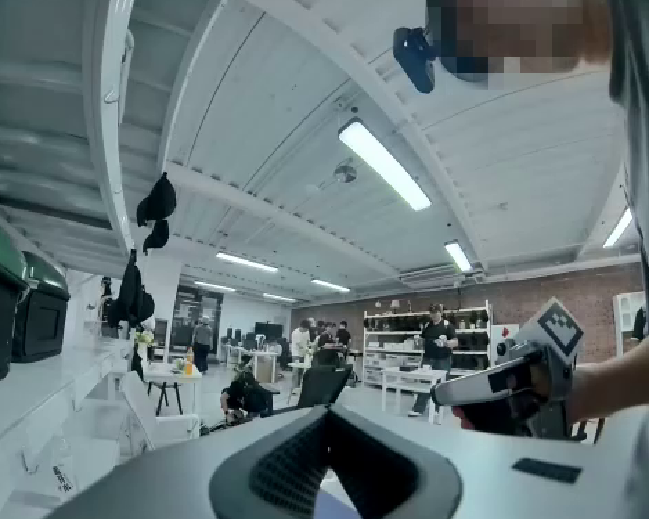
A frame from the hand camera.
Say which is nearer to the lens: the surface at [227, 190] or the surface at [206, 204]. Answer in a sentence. Comparing the surface at [227, 190] and the surface at [206, 204], the smaller distance from the camera belongs to the surface at [227, 190].
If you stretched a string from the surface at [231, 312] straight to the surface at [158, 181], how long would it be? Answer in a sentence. As the crow flies, the surface at [231, 312] to the surface at [158, 181] is 15.2 feet.
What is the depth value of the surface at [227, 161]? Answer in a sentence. From the viewpoint of this photo, the surface at [227, 161] is 7.0 feet away.
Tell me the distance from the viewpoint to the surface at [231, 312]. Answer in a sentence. The camera depth at the surface at [231, 312] is 15.8 feet.
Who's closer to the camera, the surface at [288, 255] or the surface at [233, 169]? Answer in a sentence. Between the surface at [288, 255] and the surface at [233, 169], the one that comes first in depth is the surface at [233, 169].
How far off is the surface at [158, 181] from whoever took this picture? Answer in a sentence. The camera sees the surface at [158, 181] at a depth of 2.6 feet.
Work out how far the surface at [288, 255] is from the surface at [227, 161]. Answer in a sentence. The distance of the surface at [288, 255] from the surface at [227, 161] is about 8.0 feet.
